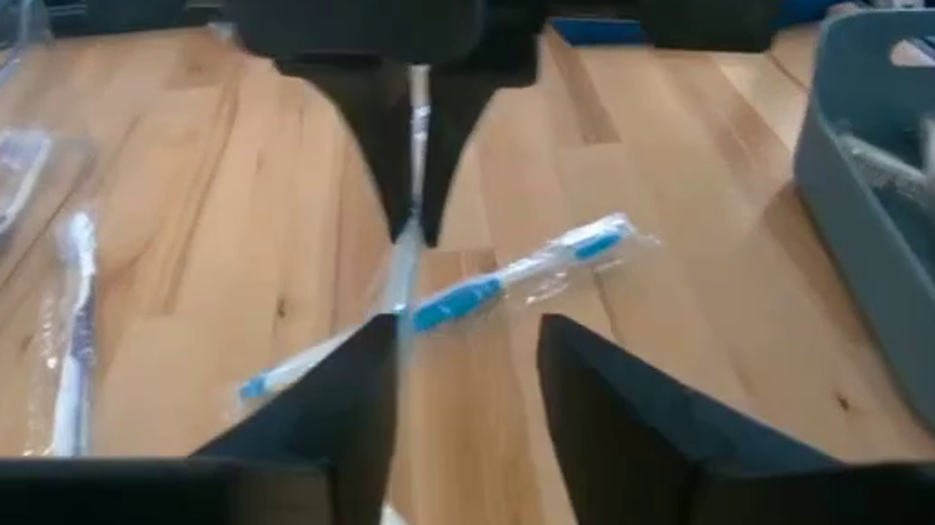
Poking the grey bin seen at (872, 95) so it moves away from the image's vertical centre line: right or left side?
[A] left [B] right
A
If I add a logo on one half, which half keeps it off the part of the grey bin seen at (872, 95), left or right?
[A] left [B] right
A
